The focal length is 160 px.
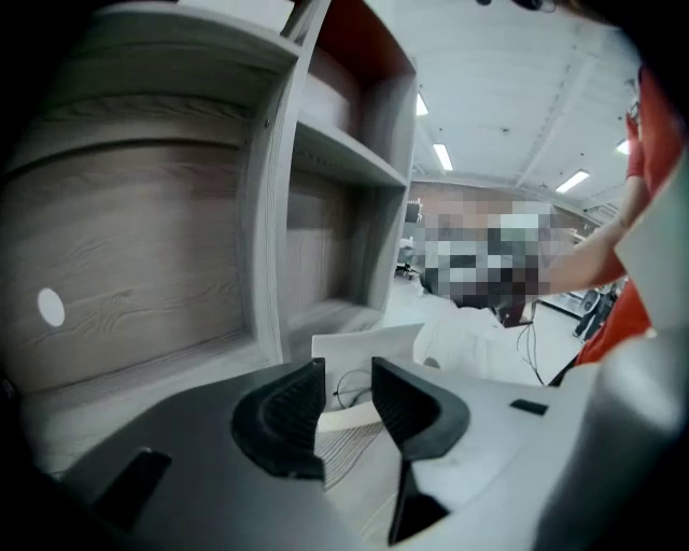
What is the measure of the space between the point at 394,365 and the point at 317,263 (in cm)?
28.9

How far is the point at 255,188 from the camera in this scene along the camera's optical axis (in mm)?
137

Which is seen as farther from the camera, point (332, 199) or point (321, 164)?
point (332, 199)

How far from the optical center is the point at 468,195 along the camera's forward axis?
3143mm

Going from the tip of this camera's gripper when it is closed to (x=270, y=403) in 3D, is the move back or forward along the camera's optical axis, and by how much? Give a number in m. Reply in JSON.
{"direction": "back", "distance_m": 0.055}

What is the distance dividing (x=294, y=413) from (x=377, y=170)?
0.288 meters

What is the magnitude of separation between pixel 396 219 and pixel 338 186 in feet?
0.470

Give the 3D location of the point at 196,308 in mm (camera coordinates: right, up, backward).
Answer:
(-217, -49, -183)

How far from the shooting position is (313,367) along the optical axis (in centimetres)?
9.3

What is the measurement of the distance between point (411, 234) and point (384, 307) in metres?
1.995

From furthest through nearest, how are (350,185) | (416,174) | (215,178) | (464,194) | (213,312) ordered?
(416,174), (464,194), (350,185), (213,312), (215,178)

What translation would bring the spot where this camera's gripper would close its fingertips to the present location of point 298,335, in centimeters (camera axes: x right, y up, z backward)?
(-8.8, -5.0, -15.0)

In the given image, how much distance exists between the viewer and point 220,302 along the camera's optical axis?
0.209 metres

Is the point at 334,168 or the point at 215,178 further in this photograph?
the point at 334,168

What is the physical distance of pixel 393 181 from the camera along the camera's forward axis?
0.261 metres

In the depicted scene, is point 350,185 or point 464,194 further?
point 464,194

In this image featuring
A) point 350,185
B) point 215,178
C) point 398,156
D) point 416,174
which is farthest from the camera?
point 416,174

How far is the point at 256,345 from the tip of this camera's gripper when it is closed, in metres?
0.192

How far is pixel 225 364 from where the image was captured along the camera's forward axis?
0.579ft

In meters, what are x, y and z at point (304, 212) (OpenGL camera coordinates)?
(-0.079, 0.118, -0.288)

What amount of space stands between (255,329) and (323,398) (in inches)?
6.73

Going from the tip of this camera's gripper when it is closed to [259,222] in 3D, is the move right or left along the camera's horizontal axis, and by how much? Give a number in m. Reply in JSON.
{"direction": "left", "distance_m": 0.089}

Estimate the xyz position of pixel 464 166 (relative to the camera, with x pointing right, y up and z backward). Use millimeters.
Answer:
(2727, 2508, -2818)

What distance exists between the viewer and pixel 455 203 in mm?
3356

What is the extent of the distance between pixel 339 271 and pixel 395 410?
353 mm

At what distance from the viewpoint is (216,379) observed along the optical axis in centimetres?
15.3

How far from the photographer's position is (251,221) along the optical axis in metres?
0.155
